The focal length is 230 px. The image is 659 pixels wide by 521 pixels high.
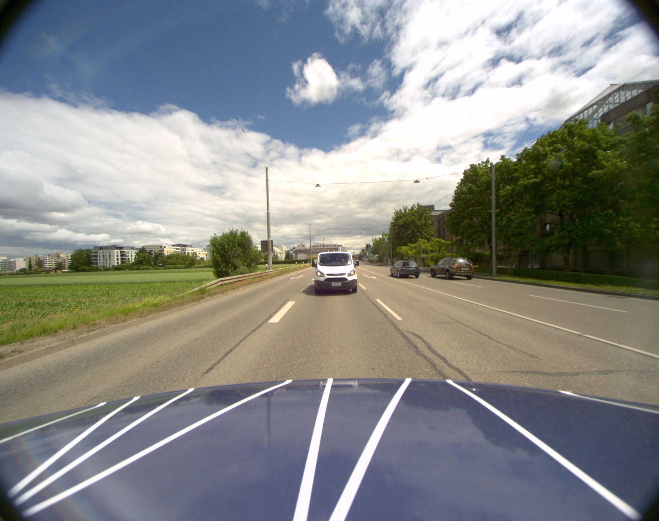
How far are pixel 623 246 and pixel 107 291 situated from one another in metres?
50.8

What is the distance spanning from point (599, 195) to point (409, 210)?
133ft

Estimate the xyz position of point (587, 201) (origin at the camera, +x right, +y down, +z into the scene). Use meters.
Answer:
(20.17, -4.83, 18.22)

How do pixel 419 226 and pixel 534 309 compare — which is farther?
pixel 419 226

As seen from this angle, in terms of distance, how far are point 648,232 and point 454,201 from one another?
60.5 ft

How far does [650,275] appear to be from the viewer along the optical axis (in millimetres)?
19037

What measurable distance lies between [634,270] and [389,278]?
21543 millimetres

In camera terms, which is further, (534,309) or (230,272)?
(230,272)

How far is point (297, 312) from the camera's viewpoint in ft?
24.7

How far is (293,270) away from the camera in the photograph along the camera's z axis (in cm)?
2824

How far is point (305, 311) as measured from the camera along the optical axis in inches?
302

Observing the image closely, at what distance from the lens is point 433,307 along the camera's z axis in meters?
7.73

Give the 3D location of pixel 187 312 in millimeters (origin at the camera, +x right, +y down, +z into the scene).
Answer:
(-4771, 1644, 7695)

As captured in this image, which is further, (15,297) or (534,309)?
(15,297)

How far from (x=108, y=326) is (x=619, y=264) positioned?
35937mm

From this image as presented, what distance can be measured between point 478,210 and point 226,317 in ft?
91.3

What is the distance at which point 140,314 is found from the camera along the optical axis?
268 inches

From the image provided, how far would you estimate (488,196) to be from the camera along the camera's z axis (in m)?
23.9

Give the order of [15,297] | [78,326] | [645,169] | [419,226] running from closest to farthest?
[78,326] → [645,169] → [15,297] → [419,226]

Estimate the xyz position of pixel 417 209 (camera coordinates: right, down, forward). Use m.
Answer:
(20.63, -12.65, 54.83)

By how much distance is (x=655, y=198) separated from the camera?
1108 cm

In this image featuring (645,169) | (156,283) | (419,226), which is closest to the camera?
(645,169)

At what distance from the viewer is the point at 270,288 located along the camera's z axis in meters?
14.1
